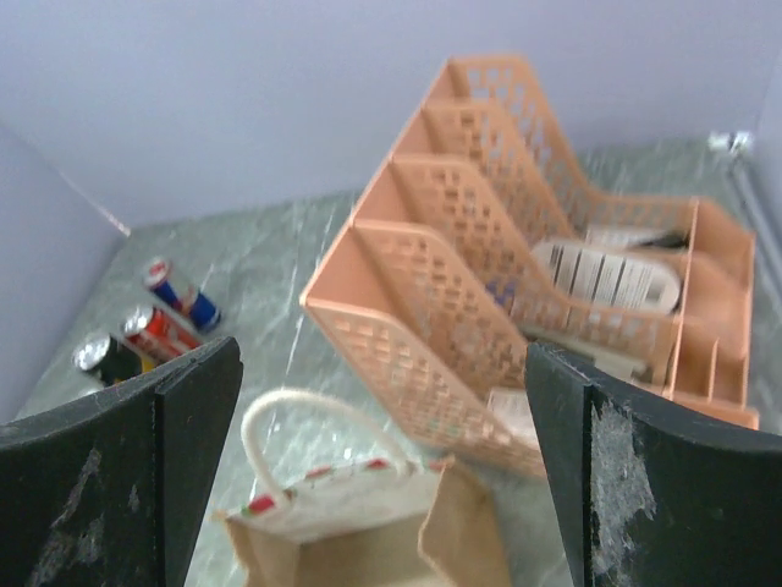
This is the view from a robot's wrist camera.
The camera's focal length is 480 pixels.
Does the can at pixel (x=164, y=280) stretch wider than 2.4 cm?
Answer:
yes
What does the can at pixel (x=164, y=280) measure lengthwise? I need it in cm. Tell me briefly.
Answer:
My estimate is 13.9 cm.
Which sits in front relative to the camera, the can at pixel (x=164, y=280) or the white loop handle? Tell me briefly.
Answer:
the white loop handle
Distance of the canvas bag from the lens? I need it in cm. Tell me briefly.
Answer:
Around 48.4 cm.
